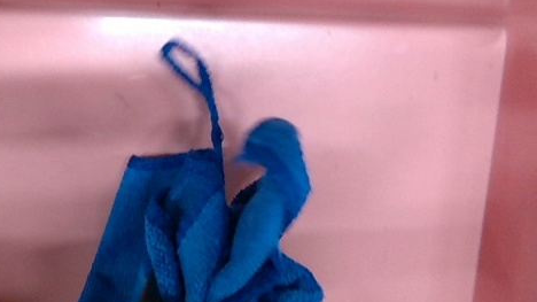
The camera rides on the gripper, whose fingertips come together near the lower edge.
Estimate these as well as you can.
<question>lateral offset of the pink bin at x=425, y=51 from the gripper fingers? No need to be exact.</question>
<answer>right by 96 mm</answer>
<question>Can you tell how far the pink bin at x=425, y=51 is from the camera? No need to be exact.</question>
<answer>189 mm</answer>
<question>in gripper frame, up/down to the pink bin at x=425, y=51? No need to be exact.</question>
<answer>up by 89 mm</answer>
